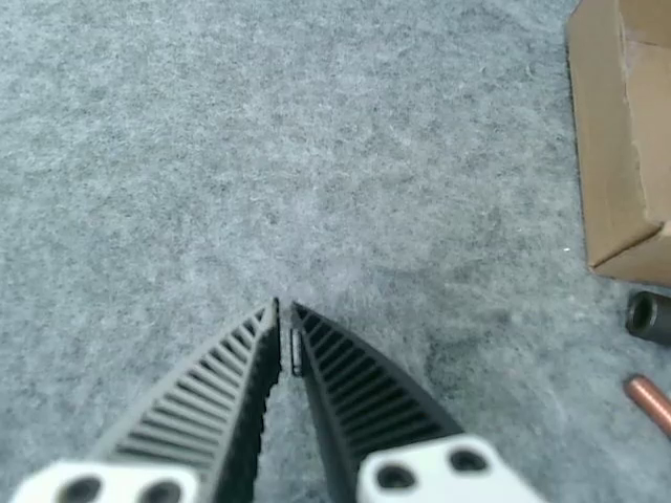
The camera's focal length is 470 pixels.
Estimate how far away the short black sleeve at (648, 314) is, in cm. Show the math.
True size ≈ 1.8 cm
Opposite edges: (648, 291), (648, 340)
Size in pixels = 340 - 291 = 49 px
Depth = focal length * true size / size in pixels = 470 * 1.8 / 49 = 17.3 cm
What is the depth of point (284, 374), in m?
0.159
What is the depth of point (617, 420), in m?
0.165
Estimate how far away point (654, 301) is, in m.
0.173
